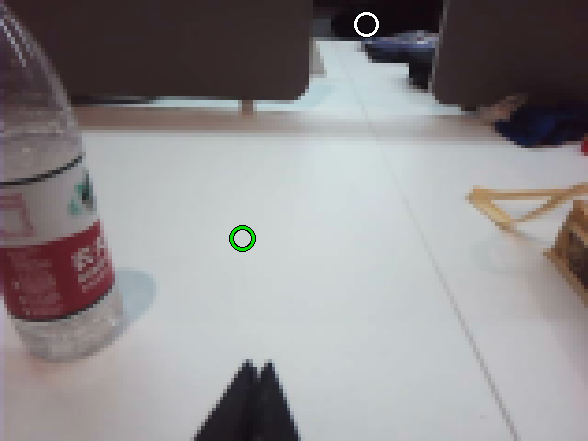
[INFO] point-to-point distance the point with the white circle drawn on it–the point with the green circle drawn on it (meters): 3.169
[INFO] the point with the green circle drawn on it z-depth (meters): 0.393
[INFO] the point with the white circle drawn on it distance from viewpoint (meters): 3.142
